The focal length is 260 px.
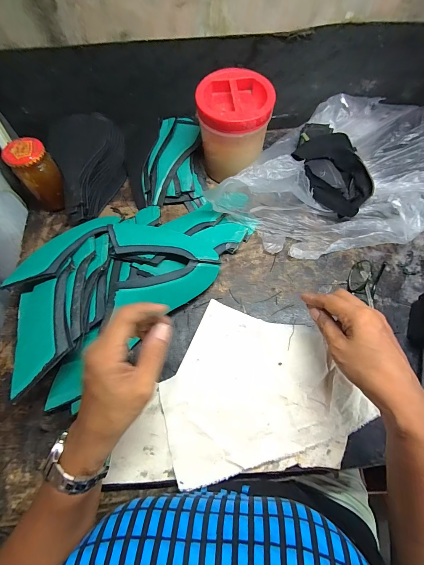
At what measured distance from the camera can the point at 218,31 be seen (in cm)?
45.2

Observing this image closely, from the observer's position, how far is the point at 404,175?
0.478 meters

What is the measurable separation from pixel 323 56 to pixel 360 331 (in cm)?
54.1

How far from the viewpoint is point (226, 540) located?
0.623ft

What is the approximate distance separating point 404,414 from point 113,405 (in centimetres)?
24.2

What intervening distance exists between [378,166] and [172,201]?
0.397 metres

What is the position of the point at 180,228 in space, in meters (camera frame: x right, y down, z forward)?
(-0.053, -0.091, 0.439)

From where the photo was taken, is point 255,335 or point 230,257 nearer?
point 255,335

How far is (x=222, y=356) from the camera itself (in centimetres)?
35.4

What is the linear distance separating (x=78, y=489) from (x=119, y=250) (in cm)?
28.2

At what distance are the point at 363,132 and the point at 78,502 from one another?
2.377ft

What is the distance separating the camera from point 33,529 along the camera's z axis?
231mm

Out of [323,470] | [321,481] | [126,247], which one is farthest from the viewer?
[321,481]

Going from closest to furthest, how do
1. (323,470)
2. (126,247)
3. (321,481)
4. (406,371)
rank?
(406,371) < (323,470) < (126,247) < (321,481)

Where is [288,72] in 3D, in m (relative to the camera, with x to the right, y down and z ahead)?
(0.150, -0.413, 0.512)

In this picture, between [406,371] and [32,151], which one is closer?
[406,371]

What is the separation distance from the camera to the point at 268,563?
0.576ft

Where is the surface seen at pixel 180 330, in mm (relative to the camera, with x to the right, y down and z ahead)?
(-48, 73, 394)

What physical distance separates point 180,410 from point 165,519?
11.9cm

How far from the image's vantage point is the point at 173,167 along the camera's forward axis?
490 mm

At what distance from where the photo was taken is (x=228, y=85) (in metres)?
0.422

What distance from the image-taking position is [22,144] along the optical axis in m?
0.403
